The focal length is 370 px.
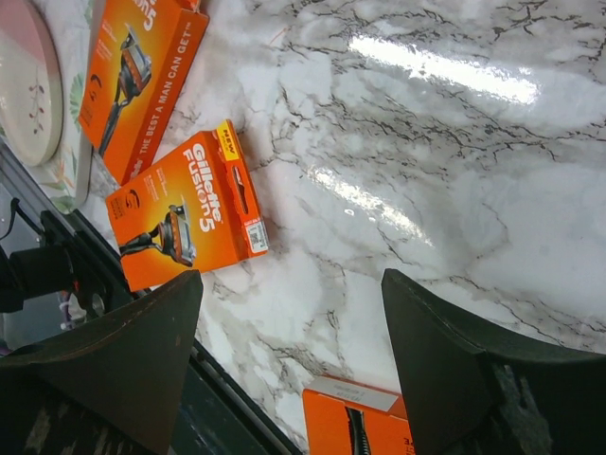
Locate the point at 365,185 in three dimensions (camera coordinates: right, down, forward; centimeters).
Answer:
(3.5, -2.6, 22.2)

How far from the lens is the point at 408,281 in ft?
0.417

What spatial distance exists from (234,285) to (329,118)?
0.523 ft

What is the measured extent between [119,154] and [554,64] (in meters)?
0.334

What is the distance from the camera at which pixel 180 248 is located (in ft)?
1.015

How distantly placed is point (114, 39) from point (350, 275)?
0.935 feet

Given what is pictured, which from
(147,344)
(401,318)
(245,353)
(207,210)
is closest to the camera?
(147,344)

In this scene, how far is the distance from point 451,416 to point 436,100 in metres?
0.156

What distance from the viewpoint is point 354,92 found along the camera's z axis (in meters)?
0.216

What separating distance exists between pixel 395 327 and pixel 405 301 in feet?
0.060

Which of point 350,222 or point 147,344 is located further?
point 350,222

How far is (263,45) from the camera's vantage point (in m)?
0.251

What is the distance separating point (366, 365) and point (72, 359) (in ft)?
0.672

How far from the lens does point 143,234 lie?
342mm

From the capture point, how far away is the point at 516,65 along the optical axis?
16.6 centimetres

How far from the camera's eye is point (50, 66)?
41.7cm

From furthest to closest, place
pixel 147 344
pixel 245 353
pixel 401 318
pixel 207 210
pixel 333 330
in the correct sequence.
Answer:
pixel 245 353, pixel 207 210, pixel 333 330, pixel 401 318, pixel 147 344

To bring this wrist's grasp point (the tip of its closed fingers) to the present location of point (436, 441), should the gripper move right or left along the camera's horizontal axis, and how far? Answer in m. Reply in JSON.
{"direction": "right", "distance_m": 0.038}

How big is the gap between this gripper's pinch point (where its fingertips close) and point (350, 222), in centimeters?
9.3

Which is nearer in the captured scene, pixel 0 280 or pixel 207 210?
pixel 207 210

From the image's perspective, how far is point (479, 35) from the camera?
0.567ft

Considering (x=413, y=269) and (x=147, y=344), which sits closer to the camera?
(x=147, y=344)

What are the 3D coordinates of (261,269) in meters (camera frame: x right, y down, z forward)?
(-0.034, 0.031, 0.287)

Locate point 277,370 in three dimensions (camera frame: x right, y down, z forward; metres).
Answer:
(-0.022, 0.112, 0.296)

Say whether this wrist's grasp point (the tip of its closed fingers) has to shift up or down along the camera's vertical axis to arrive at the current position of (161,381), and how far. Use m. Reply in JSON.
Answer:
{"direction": "down", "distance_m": 0.024}

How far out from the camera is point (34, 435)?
6.1 cm

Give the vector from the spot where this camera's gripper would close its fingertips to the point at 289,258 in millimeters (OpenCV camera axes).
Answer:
(-6, 1, 119)
